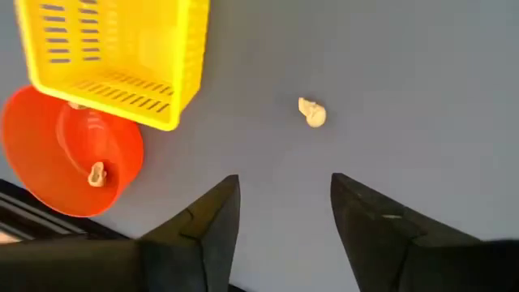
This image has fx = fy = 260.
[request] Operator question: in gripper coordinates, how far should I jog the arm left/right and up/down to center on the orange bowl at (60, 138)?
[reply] 20.8 cm left and 2.8 cm down
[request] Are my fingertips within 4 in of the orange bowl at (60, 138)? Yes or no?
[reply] no
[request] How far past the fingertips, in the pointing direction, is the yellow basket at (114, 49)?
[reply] 13.3 cm
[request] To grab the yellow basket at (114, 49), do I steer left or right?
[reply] left
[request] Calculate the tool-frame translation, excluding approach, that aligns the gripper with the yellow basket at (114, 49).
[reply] 12.9 cm left and 5.5 cm up
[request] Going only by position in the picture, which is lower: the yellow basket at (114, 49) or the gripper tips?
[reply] the gripper tips
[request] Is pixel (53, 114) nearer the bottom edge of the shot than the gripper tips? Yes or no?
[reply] no
